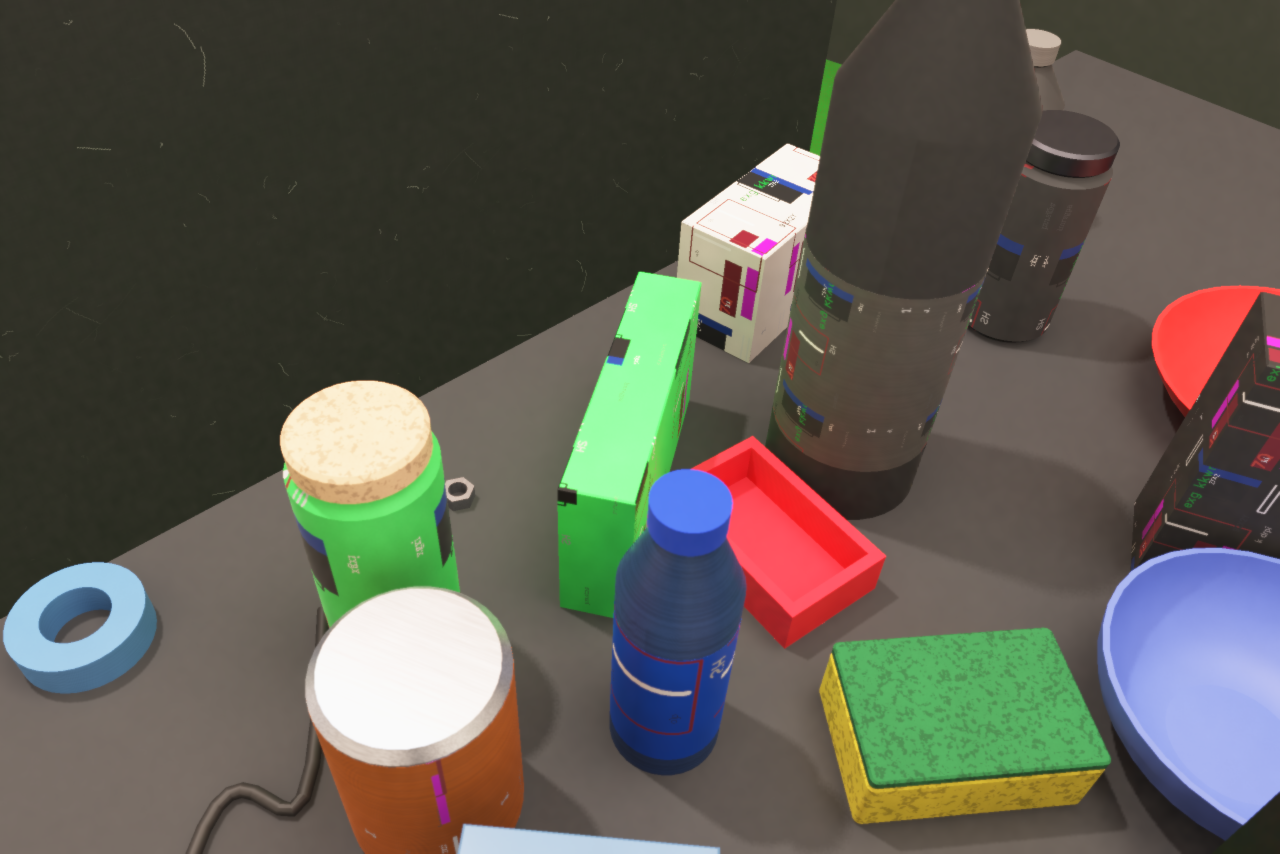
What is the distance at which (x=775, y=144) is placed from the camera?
4.236 feet

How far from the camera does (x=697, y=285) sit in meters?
0.56

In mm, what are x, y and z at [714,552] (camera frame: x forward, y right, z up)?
(364, 27, -45)

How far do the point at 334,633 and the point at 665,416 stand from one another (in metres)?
0.20

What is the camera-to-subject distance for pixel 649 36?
40.42 inches

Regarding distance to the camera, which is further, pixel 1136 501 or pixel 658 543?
pixel 1136 501

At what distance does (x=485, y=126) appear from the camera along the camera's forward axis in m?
0.94

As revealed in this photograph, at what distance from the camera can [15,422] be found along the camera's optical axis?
778 mm

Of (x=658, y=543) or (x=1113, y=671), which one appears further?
(x=1113, y=671)

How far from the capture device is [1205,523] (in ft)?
1.64

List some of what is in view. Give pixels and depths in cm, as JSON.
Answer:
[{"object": "can", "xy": [418, 719], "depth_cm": 34.7}, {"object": "bottle", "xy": [675, 626], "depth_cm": 37.2}]

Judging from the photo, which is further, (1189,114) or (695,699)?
(1189,114)

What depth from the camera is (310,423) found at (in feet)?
1.28

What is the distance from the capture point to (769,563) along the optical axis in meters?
0.54

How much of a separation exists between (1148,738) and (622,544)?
23.6 cm

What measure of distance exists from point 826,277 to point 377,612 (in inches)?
9.83

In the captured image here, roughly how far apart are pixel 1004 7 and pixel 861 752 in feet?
1.00

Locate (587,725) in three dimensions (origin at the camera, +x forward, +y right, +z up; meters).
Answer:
(0.468, -0.024, -0.139)
